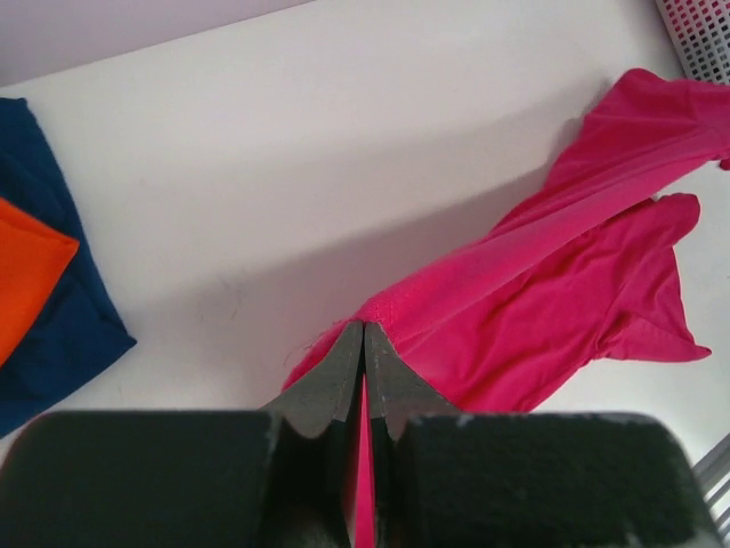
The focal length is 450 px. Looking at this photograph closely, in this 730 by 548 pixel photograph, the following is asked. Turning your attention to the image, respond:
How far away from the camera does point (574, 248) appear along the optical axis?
0.530 m

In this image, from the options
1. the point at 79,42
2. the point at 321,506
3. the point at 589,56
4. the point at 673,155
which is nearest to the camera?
the point at 321,506

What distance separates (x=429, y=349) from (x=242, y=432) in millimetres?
436

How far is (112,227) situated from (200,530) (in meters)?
0.424

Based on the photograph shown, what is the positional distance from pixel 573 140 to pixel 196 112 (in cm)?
44.0

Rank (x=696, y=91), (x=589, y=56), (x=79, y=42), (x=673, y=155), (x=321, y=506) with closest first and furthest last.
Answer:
1. (x=321, y=506)
2. (x=79, y=42)
3. (x=673, y=155)
4. (x=696, y=91)
5. (x=589, y=56)

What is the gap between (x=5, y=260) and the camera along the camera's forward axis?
0.302m

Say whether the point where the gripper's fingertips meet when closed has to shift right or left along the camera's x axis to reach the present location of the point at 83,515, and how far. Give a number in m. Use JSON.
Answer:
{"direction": "left", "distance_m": 0.017}

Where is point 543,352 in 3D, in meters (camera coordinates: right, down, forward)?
(0.201, 0.081, 0.510)

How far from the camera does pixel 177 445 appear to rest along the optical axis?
3.2 centimetres

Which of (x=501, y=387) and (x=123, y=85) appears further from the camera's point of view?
(x=501, y=387)

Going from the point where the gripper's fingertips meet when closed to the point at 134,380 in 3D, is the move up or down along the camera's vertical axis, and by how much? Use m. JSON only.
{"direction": "down", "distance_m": 0.069}

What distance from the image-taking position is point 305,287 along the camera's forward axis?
438mm

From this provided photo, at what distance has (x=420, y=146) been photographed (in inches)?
19.17

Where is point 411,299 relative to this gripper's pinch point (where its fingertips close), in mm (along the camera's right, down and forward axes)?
(18, -10, 22)

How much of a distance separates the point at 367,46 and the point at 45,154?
0.324 meters

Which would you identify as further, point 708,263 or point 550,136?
point 708,263

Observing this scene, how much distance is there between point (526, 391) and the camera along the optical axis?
1.627ft

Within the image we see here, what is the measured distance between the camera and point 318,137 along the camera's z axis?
45.2cm

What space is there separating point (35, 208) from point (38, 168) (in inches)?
1.70

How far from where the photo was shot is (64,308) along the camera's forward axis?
34.2 cm

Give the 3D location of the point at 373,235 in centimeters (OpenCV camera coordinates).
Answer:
(0.6, -4.7, 46.4)

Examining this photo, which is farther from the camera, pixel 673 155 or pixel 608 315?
pixel 608 315

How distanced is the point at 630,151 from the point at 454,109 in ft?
0.653

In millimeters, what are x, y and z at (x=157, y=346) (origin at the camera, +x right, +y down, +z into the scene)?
(-186, 58, 394)

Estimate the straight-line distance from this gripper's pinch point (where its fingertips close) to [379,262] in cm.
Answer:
31.6

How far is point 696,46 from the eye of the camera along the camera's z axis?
0.584m
